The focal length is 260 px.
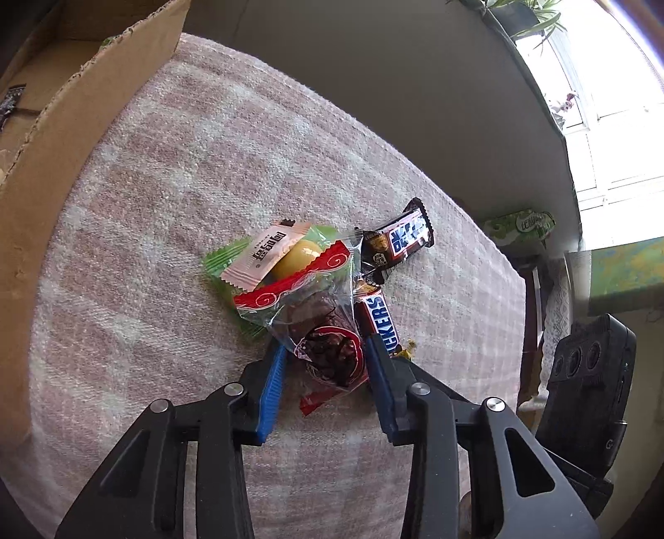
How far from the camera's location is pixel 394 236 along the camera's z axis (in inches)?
6.24

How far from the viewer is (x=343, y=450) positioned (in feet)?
0.455

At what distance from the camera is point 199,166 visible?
0.115 m

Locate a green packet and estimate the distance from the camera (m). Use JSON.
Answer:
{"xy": [518, 226], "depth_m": 0.694}

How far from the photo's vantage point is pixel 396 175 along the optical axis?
0.202m

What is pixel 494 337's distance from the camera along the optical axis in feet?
0.932

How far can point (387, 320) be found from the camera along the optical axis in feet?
0.472

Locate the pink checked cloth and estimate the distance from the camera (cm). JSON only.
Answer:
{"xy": [165, 207], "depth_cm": 10.4}

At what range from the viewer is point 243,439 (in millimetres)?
63

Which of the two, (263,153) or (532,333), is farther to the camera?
(532,333)

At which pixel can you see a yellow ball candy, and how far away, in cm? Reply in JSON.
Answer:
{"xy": [297, 258], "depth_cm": 12.2}

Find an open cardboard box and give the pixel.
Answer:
(62, 137)

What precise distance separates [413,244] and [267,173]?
10.5 centimetres

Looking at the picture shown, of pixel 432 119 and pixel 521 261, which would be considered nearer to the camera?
pixel 432 119

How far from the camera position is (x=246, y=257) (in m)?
0.116

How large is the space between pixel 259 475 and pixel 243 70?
0.260 metres

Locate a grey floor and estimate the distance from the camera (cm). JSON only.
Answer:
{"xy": [415, 83], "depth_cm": 42.1}

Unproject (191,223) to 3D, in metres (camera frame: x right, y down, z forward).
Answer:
(-0.066, -0.025, 0.111)

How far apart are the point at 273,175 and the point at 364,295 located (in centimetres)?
8.7

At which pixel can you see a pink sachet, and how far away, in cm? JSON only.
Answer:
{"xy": [265, 253], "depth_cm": 11.6}

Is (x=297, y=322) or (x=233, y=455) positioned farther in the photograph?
(x=297, y=322)

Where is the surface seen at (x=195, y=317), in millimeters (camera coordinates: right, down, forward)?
(-62, 20, 107)

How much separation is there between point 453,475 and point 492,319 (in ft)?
1.010
